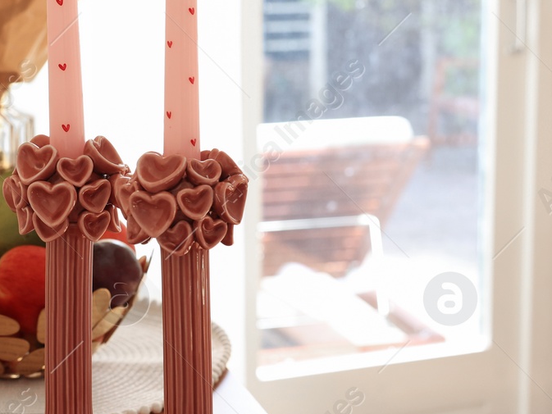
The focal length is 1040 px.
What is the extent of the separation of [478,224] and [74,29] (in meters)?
1.77

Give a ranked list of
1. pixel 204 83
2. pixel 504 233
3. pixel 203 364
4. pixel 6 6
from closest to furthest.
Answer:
pixel 203 364 → pixel 6 6 → pixel 204 83 → pixel 504 233

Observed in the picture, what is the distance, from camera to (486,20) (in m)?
2.15

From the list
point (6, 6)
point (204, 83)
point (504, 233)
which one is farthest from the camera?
point (504, 233)

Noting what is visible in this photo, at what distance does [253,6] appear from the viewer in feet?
6.38

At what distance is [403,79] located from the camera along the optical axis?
216 centimetres

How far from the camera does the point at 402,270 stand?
2.21 meters

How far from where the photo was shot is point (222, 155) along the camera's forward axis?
533 mm

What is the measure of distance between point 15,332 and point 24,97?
1.12 metres

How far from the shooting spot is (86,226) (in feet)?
1.85

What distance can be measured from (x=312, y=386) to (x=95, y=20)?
856mm

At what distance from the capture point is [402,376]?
219cm

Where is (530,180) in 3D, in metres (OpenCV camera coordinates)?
(0.54, -0.06, 2.21)

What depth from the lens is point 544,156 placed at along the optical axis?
7.22 feet

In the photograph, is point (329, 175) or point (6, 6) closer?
point (6, 6)

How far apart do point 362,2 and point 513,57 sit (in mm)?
347

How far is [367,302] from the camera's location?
220cm

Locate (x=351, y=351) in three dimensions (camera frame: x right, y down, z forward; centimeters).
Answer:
(16, 30, 218)

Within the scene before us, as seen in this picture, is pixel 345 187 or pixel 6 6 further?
pixel 345 187

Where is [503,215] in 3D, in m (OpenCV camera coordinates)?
(0.48, 0.02, 2.21)

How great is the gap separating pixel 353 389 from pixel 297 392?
0.12m

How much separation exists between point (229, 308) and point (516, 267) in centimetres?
67
